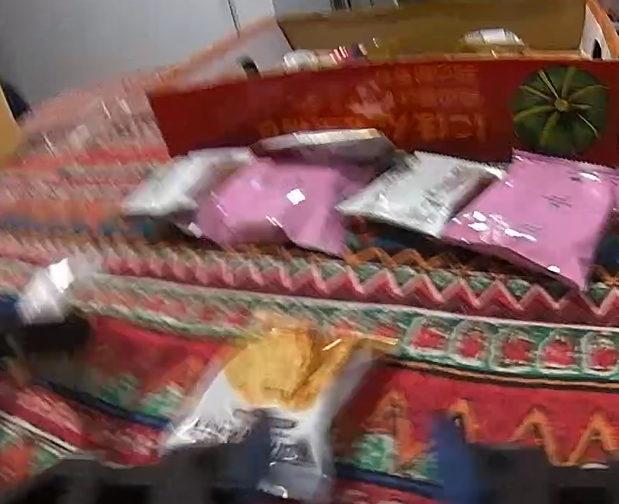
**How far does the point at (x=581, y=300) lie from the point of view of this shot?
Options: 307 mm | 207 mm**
207 mm

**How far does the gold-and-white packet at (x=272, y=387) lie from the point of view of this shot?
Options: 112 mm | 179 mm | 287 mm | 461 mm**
179 mm

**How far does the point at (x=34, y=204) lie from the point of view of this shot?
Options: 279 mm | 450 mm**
450 mm

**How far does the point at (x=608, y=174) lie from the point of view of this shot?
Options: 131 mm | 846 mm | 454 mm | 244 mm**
244 mm

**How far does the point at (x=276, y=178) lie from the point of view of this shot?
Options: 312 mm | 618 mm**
312 mm

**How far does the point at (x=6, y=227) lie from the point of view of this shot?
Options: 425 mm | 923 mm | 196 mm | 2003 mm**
425 mm

